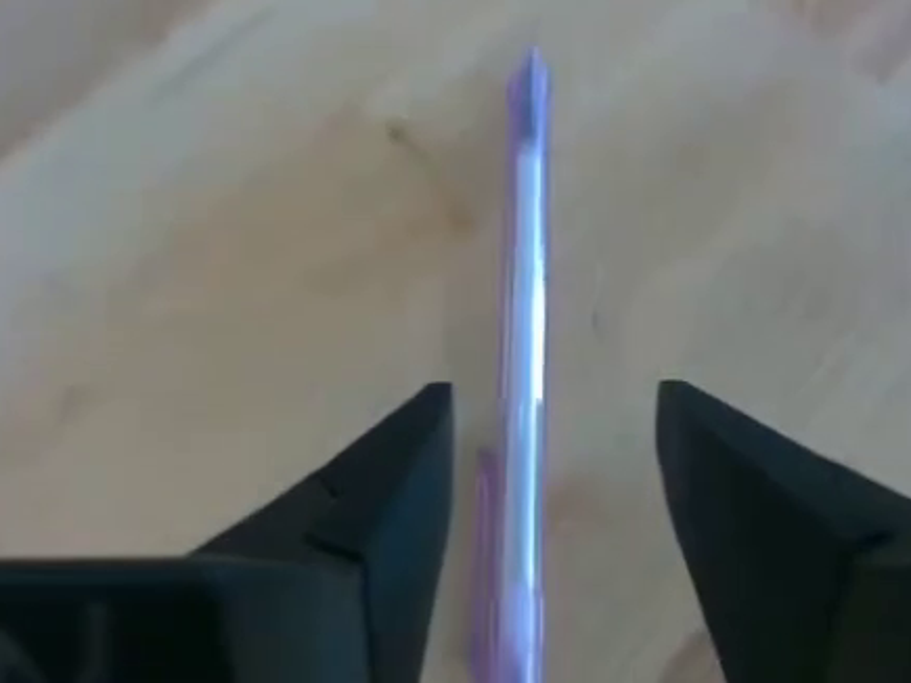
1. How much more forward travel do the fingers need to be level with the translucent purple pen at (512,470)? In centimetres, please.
2.1
